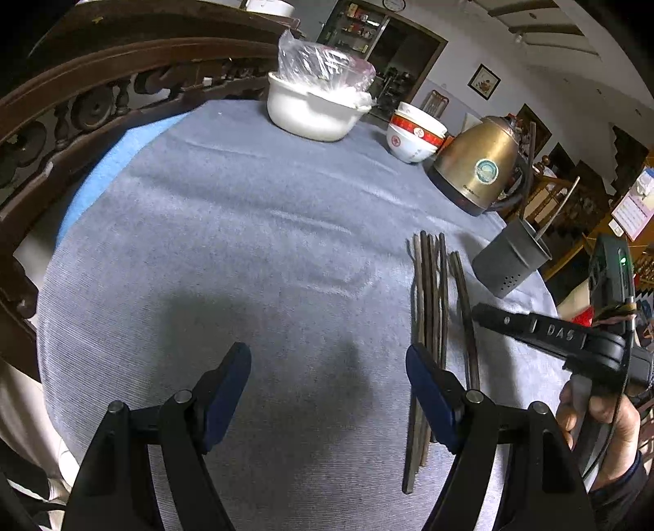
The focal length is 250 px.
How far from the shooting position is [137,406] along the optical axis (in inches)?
3.61

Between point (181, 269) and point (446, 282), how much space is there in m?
0.24

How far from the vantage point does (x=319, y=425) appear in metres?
0.13

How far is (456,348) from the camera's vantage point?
0.20m

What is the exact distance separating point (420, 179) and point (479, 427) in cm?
46.9

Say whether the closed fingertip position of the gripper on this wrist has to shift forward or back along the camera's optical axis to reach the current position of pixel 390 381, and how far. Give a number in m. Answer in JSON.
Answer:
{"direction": "forward", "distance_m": 0.031}

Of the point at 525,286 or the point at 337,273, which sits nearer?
the point at 337,273

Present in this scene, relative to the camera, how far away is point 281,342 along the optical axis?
0.15 m

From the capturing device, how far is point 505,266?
0.26 metres

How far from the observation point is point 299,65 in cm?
25.8

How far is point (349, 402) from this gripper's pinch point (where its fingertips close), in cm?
4.5

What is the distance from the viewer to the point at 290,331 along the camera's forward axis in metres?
0.16

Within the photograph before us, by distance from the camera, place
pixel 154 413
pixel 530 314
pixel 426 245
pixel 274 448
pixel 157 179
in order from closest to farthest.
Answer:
pixel 154 413 → pixel 274 448 → pixel 530 314 → pixel 157 179 → pixel 426 245

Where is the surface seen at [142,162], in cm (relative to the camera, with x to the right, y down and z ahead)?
(-18.8, -12.0, 18.5)

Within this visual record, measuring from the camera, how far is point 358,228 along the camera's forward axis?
0.821 feet

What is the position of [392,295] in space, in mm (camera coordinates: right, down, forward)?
(57, 13, 210)

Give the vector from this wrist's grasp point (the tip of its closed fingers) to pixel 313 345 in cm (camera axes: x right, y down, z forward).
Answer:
(-0.8, 0.7, 2.6)

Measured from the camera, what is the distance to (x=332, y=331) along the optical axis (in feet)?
0.55

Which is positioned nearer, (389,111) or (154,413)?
(154,413)

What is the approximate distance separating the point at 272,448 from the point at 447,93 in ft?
15.99

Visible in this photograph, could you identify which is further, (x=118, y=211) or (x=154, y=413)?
(x=118, y=211)

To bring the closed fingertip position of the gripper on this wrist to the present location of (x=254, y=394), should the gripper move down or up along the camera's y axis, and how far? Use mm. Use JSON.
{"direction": "down", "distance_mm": 28}

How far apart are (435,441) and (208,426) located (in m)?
0.16

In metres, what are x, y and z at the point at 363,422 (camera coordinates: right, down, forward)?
(0.023, 0.088, 0.137)

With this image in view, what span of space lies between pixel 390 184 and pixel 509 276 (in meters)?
0.22

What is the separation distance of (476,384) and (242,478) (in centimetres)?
20.0

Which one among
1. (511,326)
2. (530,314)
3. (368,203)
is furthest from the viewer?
(368,203)
